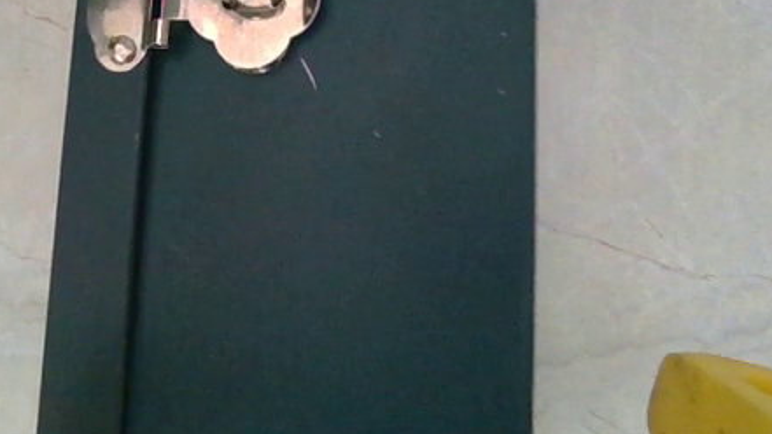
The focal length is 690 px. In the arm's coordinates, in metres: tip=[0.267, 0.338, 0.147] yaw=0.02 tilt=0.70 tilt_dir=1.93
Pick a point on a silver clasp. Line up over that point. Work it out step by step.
Silver clasp: at (212, 6)
Where the gripper would land: (319, 384)
Error right in the picture: about -0.015 m
Error up in the picture: about 0.058 m
Picture right, in the arm's axes = (cos(yaw), sin(yaw)) = (cos(0.02), sin(0.02)) = (1.000, 0.020)
Picture up, in the arm's axes = (-sin(yaw), cos(yaw)) = (-0.020, 1.000)
Move = error right * picture right + error up * picture up = -0.015 * (1.000, 0.020) + 0.058 * (-0.020, 1.000) = (-0.016, 0.058) m
Target = tip + move = (0.267, 0.338) + (-0.016, 0.058) = (0.251, 0.396) m
Distance to move = sqrt((-0.016)^2 + 0.058^2) = 0.060 m
Already lined up (within 0.02 m)? 0.060 >= 0.02, so no
